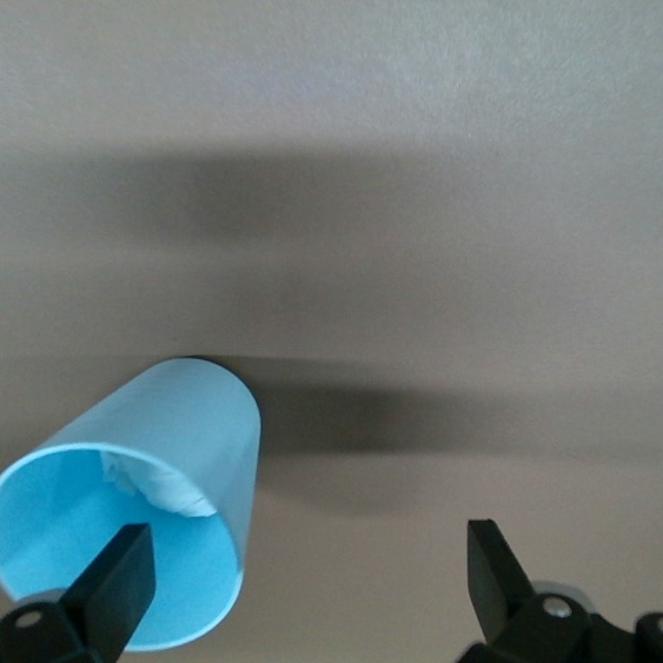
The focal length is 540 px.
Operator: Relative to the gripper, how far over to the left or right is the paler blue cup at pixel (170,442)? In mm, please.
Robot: Close to 43mm left.
